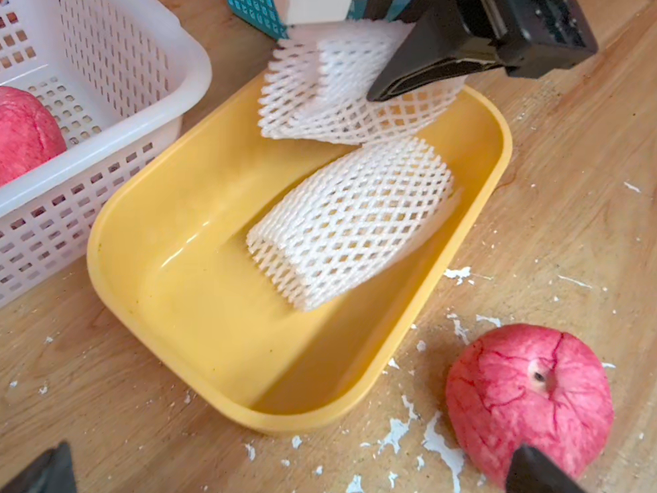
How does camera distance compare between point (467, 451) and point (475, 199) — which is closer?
point (467, 451)

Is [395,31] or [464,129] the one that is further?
[464,129]

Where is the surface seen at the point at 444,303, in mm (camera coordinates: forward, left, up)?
(292, -71, -32)

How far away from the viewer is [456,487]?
9.42 inches

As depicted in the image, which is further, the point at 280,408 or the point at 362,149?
the point at 362,149

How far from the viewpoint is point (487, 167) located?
11.07 inches

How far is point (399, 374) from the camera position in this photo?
10.47 inches

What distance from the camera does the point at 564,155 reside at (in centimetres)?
36.9

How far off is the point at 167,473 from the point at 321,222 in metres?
0.148

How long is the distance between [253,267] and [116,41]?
0.573ft

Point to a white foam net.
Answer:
[330, 90]

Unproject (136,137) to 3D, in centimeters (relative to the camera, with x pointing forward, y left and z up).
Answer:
(20.6, 9.2, 4.9)

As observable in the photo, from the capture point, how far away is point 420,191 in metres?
0.281

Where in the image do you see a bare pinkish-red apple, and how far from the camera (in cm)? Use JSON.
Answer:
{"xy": [527, 402], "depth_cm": 20.1}

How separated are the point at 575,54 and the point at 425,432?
0.183 m

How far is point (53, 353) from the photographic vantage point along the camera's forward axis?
0.253 m

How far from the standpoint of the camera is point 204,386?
190mm

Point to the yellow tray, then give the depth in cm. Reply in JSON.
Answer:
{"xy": [196, 313], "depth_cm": 27.0}

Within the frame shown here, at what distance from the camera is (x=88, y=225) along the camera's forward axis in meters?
0.255

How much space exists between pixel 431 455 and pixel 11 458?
0.215 metres
